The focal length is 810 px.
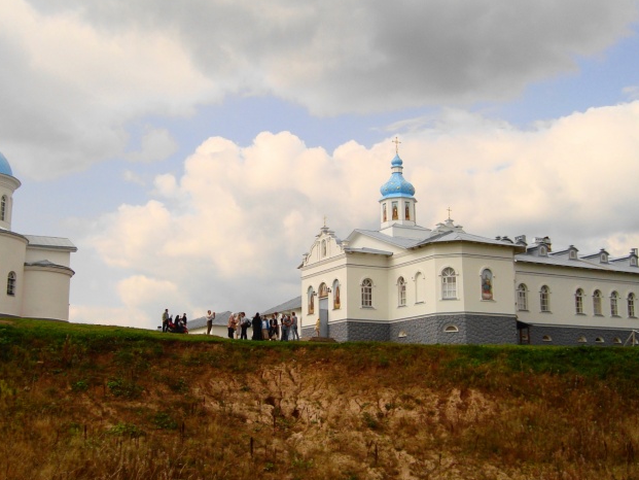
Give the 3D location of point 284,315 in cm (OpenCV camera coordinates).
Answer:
(-152, 327, 3510)

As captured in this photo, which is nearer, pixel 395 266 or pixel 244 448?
pixel 244 448

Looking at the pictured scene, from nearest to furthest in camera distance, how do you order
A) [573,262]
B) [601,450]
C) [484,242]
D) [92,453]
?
[92,453]
[601,450]
[484,242]
[573,262]

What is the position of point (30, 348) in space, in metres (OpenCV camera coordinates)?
(-8.59, 3.23, 23.77)

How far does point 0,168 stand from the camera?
4155 cm

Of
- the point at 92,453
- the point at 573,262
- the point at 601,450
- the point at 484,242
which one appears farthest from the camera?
the point at 573,262

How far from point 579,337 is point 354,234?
13.1m

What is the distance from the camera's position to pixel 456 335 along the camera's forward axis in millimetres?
37158

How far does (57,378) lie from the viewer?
74.1 ft

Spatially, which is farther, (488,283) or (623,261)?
(623,261)

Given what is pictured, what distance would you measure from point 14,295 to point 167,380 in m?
17.3

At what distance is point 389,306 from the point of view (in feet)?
133

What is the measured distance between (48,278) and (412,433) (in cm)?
2355

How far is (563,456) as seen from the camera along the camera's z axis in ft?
69.6

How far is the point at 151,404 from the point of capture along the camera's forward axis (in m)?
22.4

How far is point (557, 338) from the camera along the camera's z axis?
4261 cm

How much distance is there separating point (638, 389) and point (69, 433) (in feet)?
57.5

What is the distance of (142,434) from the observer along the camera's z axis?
2054 centimetres

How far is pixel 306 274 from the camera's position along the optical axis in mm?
43473

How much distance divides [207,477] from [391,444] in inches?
229

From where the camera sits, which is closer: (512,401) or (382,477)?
(382,477)

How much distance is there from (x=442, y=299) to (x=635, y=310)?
14.9 m

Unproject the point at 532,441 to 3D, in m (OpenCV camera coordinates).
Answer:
(5.74, 5.43, 22.24)
